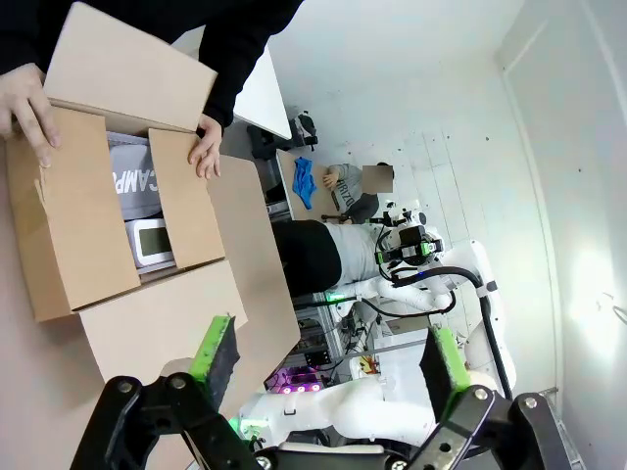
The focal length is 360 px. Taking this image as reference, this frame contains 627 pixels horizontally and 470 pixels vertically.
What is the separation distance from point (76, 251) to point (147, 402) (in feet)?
1.071

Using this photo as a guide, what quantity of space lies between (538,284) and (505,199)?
2.986ft

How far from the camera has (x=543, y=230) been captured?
2901 mm

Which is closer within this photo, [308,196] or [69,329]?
[69,329]

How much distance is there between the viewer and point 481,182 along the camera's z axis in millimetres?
3001

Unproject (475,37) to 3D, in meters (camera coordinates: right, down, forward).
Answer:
(1.398, -1.754, 2.518)

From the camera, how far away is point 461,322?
3363mm

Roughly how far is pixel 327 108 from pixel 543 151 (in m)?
2.038

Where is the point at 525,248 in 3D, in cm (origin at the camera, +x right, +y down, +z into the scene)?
(200.3, 7.7, 297.1)

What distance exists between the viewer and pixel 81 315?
0.319 m

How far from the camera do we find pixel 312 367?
2.130 m

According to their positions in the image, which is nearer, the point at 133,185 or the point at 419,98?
the point at 133,185

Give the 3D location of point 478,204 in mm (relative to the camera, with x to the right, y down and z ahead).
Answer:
(1510, -330, 3029)

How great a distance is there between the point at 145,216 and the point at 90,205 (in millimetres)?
181

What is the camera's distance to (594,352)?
7.323 feet

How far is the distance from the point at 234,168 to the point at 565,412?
12.993ft

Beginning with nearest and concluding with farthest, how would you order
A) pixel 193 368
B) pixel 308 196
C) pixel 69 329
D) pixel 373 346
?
pixel 193 368, pixel 69 329, pixel 308 196, pixel 373 346

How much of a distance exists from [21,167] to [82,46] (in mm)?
162

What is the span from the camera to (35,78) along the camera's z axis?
0.906 feet

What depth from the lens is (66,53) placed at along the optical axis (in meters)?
0.296

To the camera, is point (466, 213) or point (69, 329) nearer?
point (69, 329)

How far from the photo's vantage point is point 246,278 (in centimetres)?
89.5

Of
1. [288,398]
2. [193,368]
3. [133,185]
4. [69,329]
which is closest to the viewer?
[193,368]
